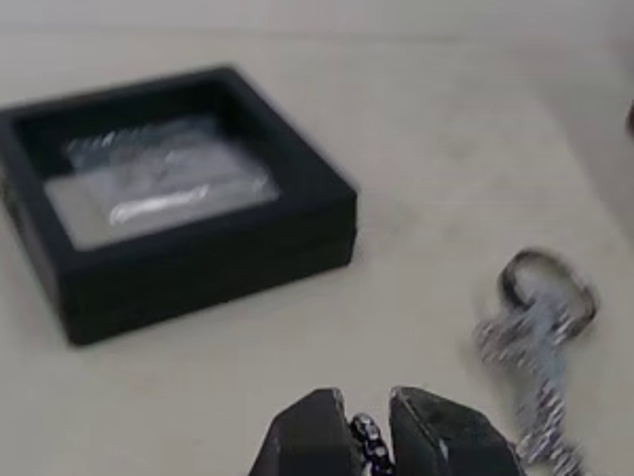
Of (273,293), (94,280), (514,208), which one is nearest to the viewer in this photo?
(94,280)

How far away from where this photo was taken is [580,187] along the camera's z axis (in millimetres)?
229

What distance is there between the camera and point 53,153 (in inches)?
8.20

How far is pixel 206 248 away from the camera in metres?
0.171

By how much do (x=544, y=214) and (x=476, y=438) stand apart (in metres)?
0.147

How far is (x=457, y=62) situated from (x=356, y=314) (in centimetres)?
13.1

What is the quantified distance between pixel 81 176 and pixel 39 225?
0.114ft

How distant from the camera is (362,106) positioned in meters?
0.257

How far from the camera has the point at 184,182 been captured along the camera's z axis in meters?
0.202

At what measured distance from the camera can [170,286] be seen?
17.1 cm

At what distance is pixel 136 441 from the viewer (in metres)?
0.150

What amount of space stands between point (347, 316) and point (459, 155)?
77 mm

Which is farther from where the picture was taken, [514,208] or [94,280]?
[514,208]

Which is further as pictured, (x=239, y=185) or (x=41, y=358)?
(x=239, y=185)

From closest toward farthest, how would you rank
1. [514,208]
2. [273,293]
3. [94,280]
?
[94,280] → [273,293] → [514,208]

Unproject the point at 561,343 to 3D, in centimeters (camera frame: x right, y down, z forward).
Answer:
(4.9, 2.1, 16.7)

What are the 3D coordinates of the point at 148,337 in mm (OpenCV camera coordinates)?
(-35, 21, 172)

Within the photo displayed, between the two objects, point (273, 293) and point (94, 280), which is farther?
point (273, 293)

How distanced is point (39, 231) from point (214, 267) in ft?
0.118

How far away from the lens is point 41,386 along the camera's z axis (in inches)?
6.26

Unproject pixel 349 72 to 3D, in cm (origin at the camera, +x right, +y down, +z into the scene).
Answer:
(1.0, -5.2, 27.3)

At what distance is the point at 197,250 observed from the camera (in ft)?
0.559
